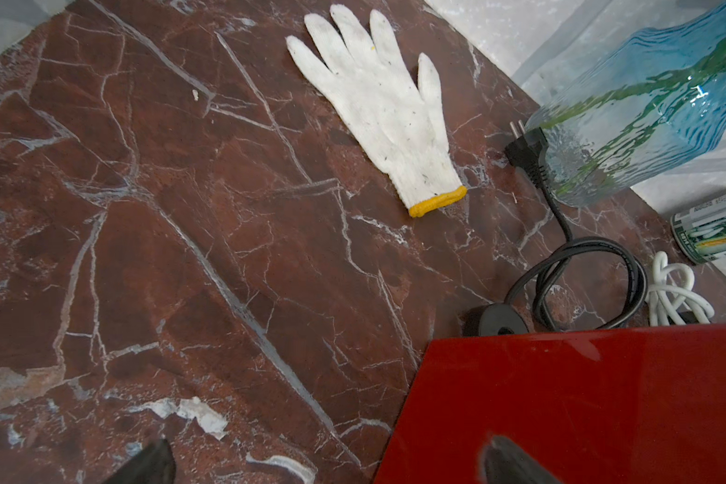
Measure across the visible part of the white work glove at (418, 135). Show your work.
Real span ≈ 18.7 cm
Opposite edges: (341, 34), (464, 195)
Span in pixels = √((464 − 341)² + (195 − 34)²) = 203 px
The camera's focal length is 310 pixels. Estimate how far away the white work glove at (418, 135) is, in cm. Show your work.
Depth = focal length × real span ÷ span in pixels = 310 × 18.7 ÷ 203 = 28.6 cm
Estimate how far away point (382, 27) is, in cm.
32.2
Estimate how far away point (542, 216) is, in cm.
35.0
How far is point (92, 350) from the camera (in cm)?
17.7
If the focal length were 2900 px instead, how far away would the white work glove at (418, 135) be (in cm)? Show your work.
Depth = focal length × real span ÷ span in pixels = 2900 × 18.7 ÷ 203 = 267.1 cm
